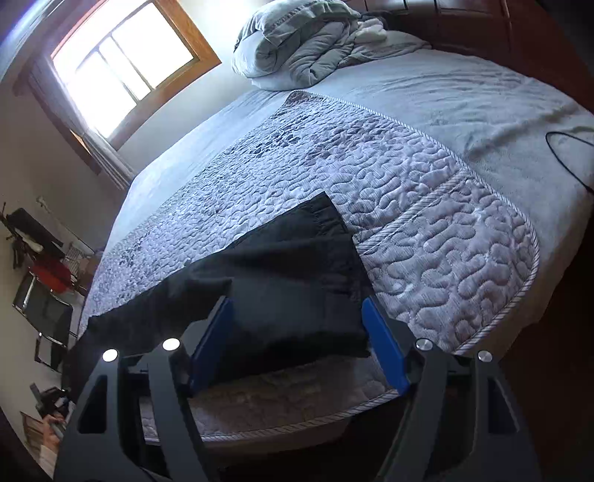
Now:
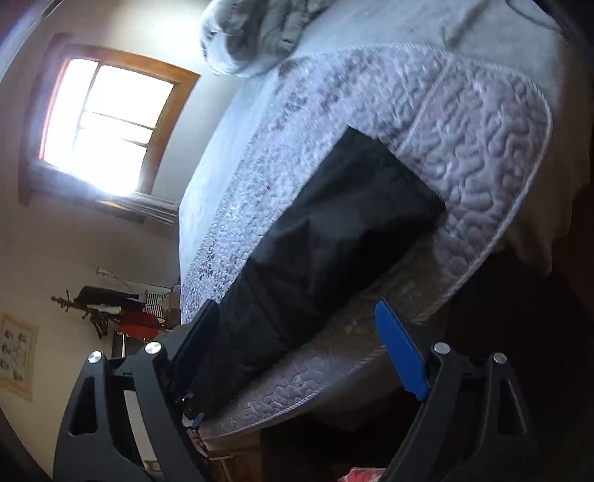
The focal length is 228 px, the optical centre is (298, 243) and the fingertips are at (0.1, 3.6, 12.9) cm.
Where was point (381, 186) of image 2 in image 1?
[320, 289]
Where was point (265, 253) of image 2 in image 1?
[177, 289]
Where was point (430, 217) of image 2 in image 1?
[361, 339]
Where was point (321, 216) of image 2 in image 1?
[243, 285]
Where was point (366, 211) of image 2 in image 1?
[293, 308]
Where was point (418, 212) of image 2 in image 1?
[348, 332]
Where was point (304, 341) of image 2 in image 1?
[199, 389]
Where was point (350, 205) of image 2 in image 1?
[280, 290]
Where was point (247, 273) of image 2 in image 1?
[155, 296]
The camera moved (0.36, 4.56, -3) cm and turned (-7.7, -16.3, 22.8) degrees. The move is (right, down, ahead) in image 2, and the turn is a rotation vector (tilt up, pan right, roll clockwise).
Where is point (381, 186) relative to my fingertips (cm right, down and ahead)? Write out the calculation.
Match in image 1: (320, 289)
Lens distortion: too large to triangulate
Depth ~ 25.3 cm
Right of the camera ~ 9.8 cm
Down from the camera ~ -6.8 cm
From the fingertips = (right, down, depth) - fingertips = (9.8, -6.8, 25.3) - (0.1, 3.6, 12.9) = (9.7, -10.4, 12.4) cm
Between the fingers? no
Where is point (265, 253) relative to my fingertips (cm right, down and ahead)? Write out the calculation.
Match in image 1: (177, 289)
Lens distortion: too large to triangulate
Depth ~ 34.5 cm
Right of the camera = (x - centre x) * depth / focal length = (265 - 298) * 34.5 / 228 = -5.0 cm
Down from the camera = (y - centre y) * depth / focal length = (253 - 243) * 34.5 / 228 = 1.5 cm
From the fingertips = (right, down, depth) - fingertips = (-5.0, 1.5, 34.5) - (0.1, 3.6, 12.9) = (-5.1, -2.1, 21.6) cm
Between the fingers? no
